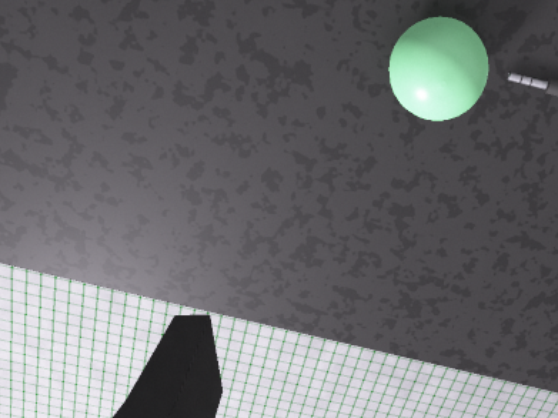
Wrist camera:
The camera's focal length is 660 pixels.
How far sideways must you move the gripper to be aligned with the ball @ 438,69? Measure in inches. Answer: Right 1.1 inches.
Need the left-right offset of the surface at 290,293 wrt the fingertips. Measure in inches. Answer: Left 3.4 inches.
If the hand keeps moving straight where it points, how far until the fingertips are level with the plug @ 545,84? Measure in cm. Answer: 35.0 centimeters.
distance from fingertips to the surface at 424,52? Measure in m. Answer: 0.299 meters.
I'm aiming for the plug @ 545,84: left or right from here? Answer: Right.
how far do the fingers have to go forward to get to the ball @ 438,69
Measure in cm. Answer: 29.2 centimeters.
